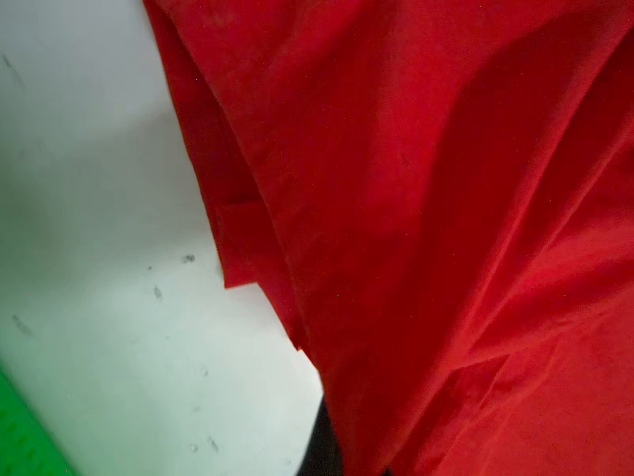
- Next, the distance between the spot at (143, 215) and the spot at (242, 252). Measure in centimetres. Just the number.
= 5.5
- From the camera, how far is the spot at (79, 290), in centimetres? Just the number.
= 15.5
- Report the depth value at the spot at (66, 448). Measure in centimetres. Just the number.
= 16.4
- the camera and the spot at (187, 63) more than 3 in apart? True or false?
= true
